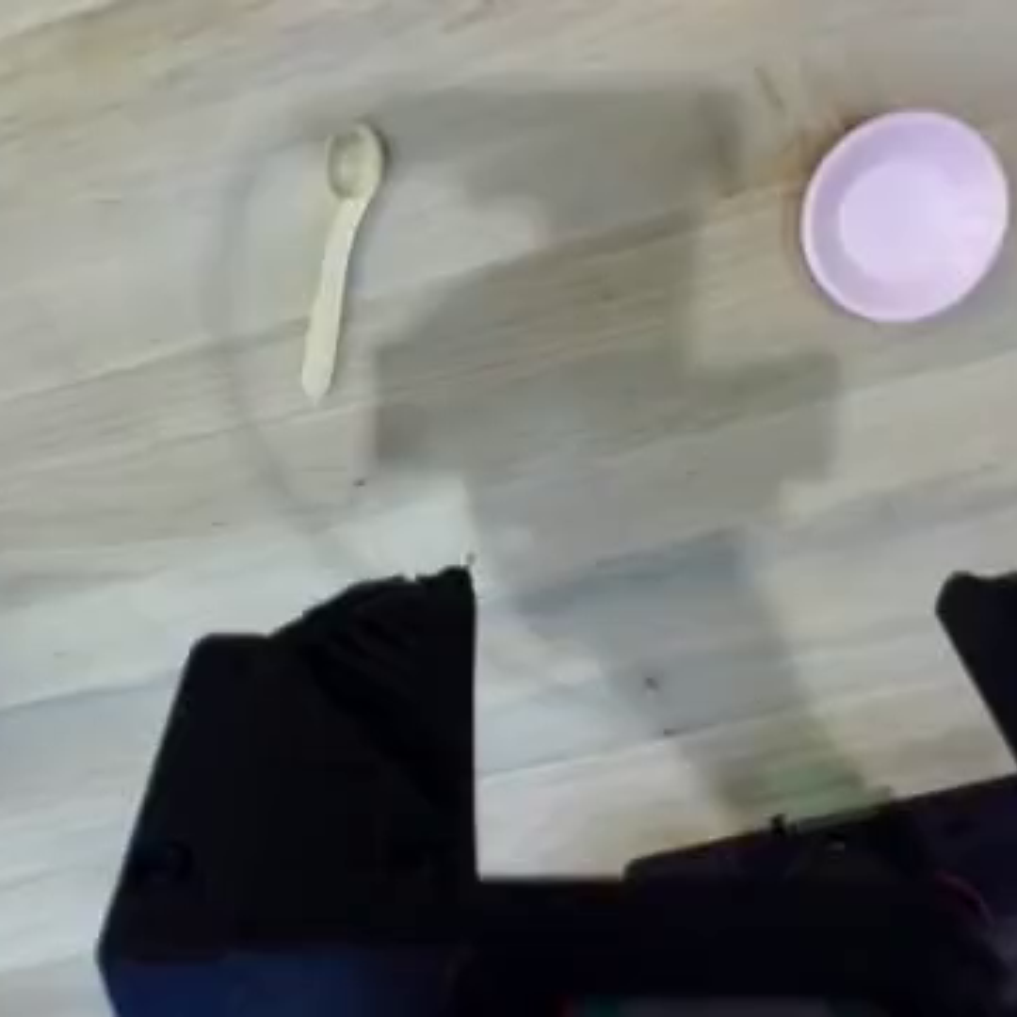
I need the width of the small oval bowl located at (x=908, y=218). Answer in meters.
0.080
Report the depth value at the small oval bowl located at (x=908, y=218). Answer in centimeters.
41.2
